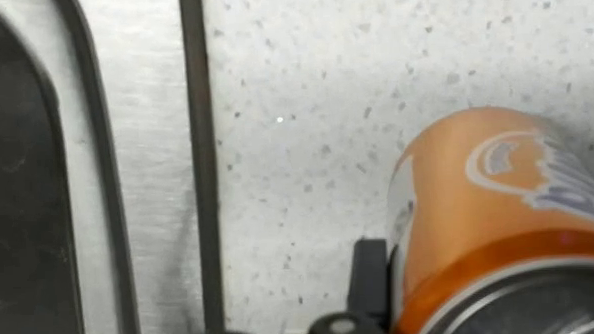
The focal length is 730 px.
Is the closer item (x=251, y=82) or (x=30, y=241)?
(x=251, y=82)

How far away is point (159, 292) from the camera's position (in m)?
0.250

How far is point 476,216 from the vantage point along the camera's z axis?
141 mm

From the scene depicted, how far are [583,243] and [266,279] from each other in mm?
140

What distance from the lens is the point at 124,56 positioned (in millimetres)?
229

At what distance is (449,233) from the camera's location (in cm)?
14.0

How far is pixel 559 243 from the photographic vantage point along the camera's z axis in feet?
0.405

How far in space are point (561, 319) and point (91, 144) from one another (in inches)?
6.50

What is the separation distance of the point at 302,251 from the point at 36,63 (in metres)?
0.102

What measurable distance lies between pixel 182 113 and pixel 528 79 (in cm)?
10.7

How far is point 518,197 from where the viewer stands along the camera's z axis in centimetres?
14.2

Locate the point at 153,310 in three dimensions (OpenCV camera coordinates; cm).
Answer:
(-4.8, 4.9, 25.2)

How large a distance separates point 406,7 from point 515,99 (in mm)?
44

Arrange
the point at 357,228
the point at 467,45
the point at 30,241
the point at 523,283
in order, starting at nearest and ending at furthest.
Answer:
the point at 523,283 < the point at 467,45 < the point at 357,228 < the point at 30,241

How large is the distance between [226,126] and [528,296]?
132 mm

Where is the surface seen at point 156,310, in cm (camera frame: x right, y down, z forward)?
(-4.7, 4.9, 25.2)

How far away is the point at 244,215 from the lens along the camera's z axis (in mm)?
242

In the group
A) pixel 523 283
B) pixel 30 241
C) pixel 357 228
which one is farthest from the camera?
pixel 30 241

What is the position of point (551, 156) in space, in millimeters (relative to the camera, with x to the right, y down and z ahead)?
(61, -3, 169)

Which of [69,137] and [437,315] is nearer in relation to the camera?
[437,315]

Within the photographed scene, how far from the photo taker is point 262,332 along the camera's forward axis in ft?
0.832

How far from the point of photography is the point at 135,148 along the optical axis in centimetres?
23.8
